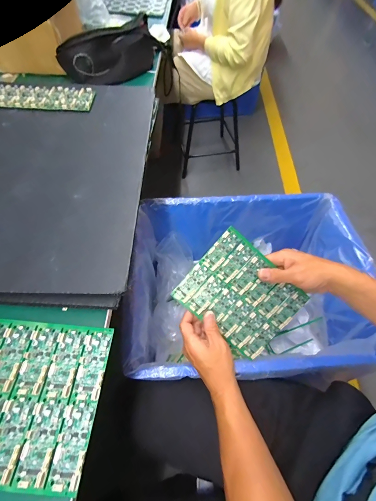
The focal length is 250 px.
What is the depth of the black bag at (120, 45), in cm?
62.9
